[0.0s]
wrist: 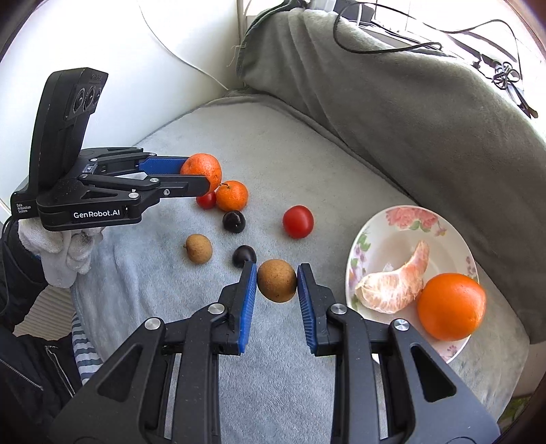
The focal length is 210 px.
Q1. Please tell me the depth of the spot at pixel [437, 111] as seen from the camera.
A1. 14.4 centimeters

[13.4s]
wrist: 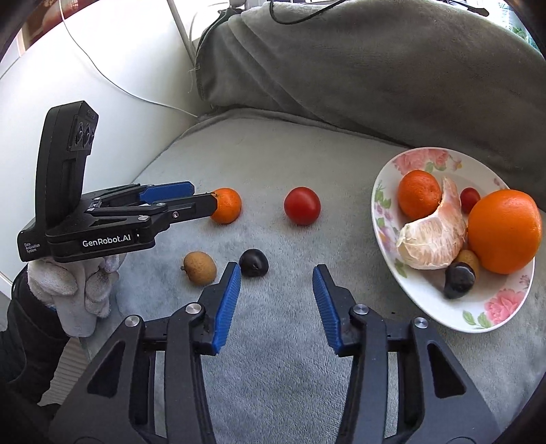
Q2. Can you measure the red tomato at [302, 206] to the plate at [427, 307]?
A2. 12.2 centimeters

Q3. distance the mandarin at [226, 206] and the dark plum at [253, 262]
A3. 6.7 centimeters

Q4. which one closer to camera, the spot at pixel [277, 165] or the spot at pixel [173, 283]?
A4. the spot at pixel [173, 283]

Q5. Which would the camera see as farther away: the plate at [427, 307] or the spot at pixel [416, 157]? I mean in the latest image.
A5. the spot at pixel [416, 157]

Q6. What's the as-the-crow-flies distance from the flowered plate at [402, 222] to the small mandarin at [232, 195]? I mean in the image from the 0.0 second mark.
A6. 18.9 centimeters

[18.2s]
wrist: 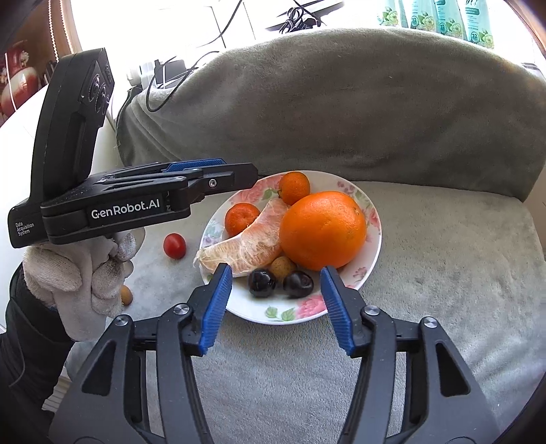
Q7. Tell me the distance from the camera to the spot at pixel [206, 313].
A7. 7.5 centimeters

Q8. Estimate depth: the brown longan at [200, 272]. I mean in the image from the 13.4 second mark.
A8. 15.7 centimeters

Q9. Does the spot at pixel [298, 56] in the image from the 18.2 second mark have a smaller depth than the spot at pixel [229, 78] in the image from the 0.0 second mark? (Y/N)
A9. Y

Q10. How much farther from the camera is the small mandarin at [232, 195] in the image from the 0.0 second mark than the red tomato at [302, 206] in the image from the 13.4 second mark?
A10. 5.0 centimeters

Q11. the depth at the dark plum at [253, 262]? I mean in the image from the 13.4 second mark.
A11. 15.8 centimeters

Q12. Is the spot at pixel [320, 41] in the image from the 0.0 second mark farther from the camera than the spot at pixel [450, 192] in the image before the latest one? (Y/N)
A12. Y

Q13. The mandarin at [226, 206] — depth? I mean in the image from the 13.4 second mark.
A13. 19.7 centimeters

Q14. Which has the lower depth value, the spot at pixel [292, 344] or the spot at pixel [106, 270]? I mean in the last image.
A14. the spot at pixel [106, 270]

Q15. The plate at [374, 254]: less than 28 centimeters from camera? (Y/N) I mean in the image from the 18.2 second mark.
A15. Y

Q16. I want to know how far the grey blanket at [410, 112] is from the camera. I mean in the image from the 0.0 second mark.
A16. 17.1 centimeters

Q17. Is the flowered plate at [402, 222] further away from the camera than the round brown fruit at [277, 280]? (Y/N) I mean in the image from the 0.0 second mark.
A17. Y

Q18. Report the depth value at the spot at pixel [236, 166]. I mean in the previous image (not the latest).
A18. 26.7 centimeters

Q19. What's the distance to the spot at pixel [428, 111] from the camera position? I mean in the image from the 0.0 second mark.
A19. 15.3 centimeters

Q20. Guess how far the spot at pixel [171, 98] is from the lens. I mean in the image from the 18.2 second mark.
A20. 22.9 centimeters

